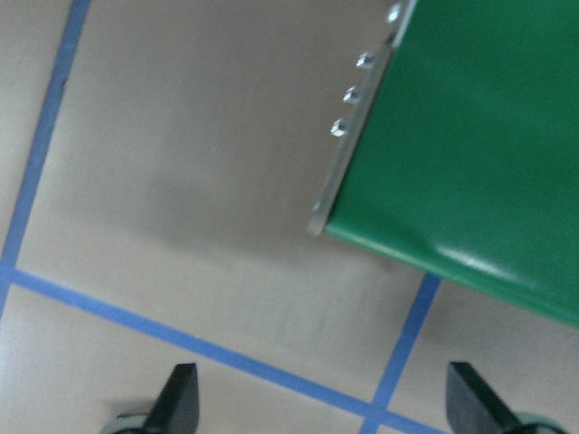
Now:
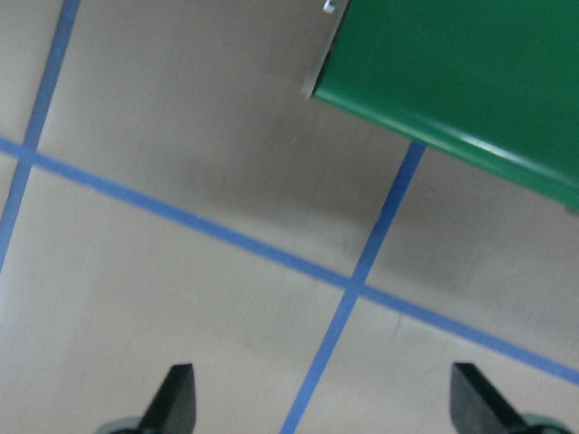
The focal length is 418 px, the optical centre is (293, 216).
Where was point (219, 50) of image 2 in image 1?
[215, 156]
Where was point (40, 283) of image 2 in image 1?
[21, 411]
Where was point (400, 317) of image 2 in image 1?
out of view
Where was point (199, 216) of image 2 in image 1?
[196, 337]
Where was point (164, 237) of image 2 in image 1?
[157, 360]
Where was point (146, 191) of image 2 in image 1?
[136, 310]
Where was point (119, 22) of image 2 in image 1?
[105, 128]
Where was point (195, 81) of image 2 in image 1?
[190, 190]
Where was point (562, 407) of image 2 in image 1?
out of view
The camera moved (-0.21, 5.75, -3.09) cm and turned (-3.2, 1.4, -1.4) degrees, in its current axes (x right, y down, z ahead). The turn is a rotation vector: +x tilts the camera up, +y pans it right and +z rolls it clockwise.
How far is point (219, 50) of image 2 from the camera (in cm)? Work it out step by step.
In image 1: (215, 156)
Lens distortion: small
Without the rotation = (215, 156) rotated by (3.2, -1.4, 1.4) degrees = (205, 130)
Shift in y = 130 - 50 = 80 px
Pixels from centre = 130 - 216 = -86 px
Depth = (focal length * move down - pixels from centre * move ahead) / shift = (418 * 5.75 - (-86) * (-3.09)) / 80 = (2403.5 - 265.74) / 80 = 2137.76 / 80 = 26.7 cm
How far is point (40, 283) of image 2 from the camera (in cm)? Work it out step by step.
In image 1: (21, 411)
Lens distortion: small
Without the rotation = (21, 411) rotated by (3.2, -1.4, 1.4) degrees = (9, 379)
Shift in y = 379 - 283 = 96 px
Pixels from centre = 379 - 216 = 163 px
Depth = (focal length * move down - pixels from centre * move ahead) / shift = (418 * 5.75 - 163 * (-3.09)) / 96 = (2403.5 - (-503.67)) / 96 = 2907.17 / 96 = 30.3 cm
